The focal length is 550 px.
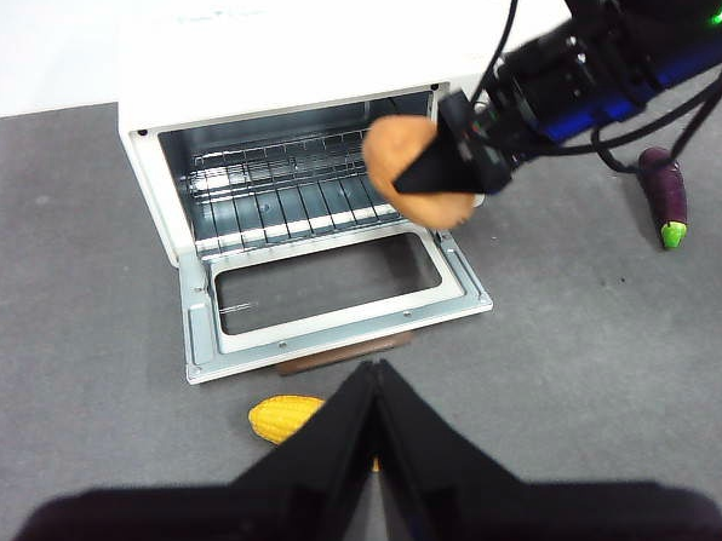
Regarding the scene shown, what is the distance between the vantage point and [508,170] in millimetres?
392

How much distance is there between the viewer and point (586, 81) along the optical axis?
1.124 ft

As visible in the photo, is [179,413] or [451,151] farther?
[179,413]

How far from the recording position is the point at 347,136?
712mm

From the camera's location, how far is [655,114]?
0.800m

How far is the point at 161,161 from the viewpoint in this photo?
0.491 m

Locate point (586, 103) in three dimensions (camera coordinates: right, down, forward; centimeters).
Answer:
(14.5, -10.7, 35.0)

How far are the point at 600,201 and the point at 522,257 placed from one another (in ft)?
0.482

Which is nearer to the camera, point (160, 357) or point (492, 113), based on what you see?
point (492, 113)

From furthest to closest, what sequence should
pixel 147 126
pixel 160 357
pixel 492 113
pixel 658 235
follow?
pixel 658 235
pixel 160 357
pixel 147 126
pixel 492 113

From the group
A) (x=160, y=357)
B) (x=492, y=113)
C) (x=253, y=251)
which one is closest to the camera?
(x=492, y=113)

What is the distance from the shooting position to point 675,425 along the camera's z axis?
48.9cm

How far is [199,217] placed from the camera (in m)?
0.617

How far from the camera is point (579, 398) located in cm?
50.8

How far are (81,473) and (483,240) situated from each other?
466 mm

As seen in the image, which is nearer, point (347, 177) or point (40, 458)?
point (40, 458)

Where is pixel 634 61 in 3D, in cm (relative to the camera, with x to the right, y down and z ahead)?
(16.4, -12.6, 32.8)

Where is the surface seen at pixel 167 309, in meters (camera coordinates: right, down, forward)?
(-0.203, 0.041, 0.587)

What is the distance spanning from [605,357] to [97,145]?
0.699 meters

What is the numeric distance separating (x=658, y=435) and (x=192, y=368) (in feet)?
1.354

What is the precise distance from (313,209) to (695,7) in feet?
1.382

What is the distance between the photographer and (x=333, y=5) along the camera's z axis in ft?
1.959

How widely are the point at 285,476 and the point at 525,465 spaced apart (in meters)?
0.438
